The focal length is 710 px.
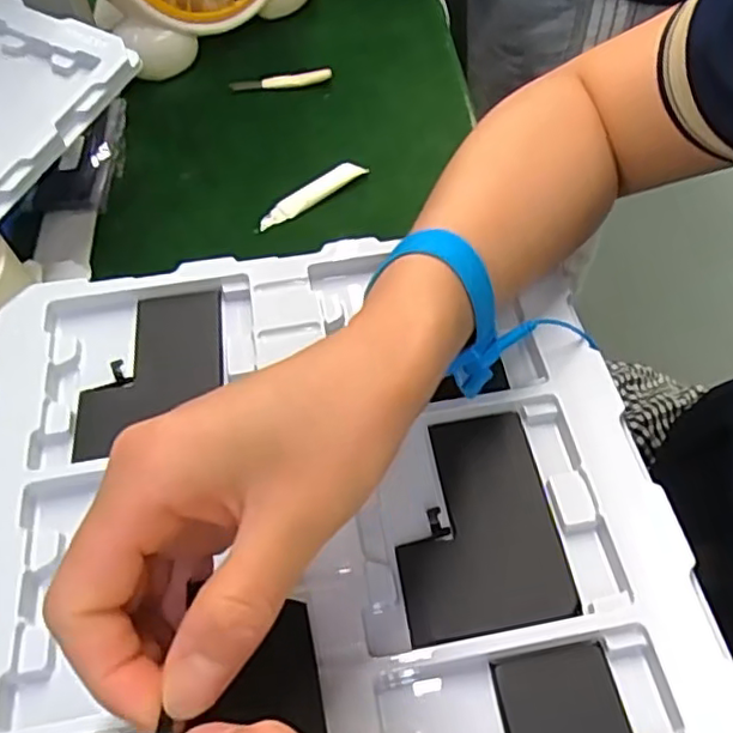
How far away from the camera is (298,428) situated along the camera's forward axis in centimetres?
19.7

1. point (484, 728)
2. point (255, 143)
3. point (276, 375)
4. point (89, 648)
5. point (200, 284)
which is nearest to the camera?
point (89, 648)

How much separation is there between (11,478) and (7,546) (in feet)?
0.098

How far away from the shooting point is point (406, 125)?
582mm

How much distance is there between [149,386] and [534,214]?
19.4 cm

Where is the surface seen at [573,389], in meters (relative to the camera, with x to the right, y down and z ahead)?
(0.093, 0.010, 0.314)

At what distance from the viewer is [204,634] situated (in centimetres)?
18.2

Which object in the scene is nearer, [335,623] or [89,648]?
[89,648]

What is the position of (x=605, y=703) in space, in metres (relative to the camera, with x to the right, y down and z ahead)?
(0.084, 0.118, 0.248)

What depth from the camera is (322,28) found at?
2.175ft

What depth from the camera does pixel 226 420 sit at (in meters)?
0.195

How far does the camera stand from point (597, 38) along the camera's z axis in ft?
2.307

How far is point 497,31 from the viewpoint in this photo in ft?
2.389

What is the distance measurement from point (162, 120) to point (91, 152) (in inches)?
2.90

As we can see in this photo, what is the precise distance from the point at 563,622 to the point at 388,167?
38.9cm

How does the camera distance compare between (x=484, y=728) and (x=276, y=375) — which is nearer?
(x=276, y=375)

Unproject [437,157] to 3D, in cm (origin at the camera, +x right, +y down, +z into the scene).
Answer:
(5.8, -16.9, 56.4)

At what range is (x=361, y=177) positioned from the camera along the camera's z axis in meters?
0.534

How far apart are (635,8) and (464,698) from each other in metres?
0.663

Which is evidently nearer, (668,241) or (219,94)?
(219,94)

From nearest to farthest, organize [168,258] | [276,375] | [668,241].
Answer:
[276,375] → [168,258] → [668,241]

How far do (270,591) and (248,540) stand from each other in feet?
0.046

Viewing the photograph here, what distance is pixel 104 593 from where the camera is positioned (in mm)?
185
